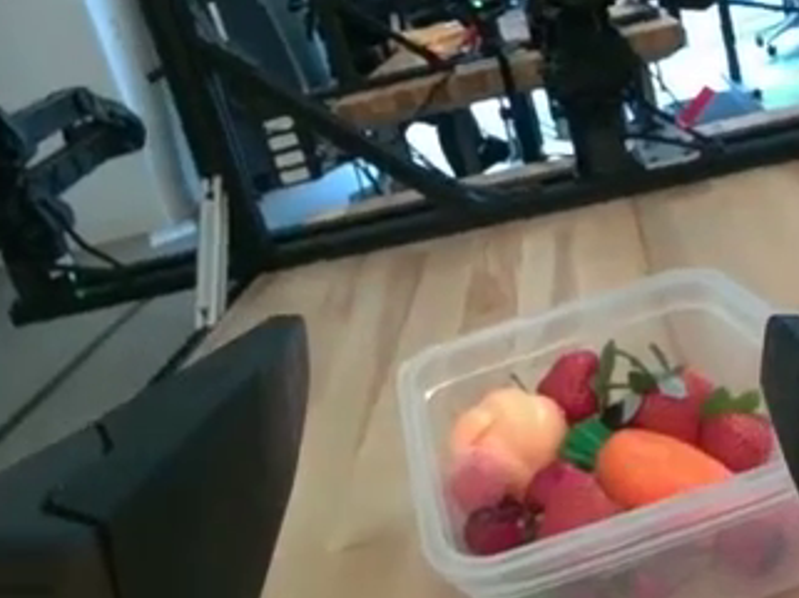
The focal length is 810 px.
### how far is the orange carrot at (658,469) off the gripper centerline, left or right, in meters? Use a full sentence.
To be in line with the orange carrot at (658,469), the fingertips should slide 0.059 meters right.

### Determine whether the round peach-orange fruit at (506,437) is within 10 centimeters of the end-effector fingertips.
no

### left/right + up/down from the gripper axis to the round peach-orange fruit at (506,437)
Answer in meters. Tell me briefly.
It's 0.001 meters left and 0.165 meters down.

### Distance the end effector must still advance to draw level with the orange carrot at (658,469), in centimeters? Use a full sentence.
Along the tool axis, the orange carrot at (658,469) sits beyond the tool tip by 17.1 centimeters.

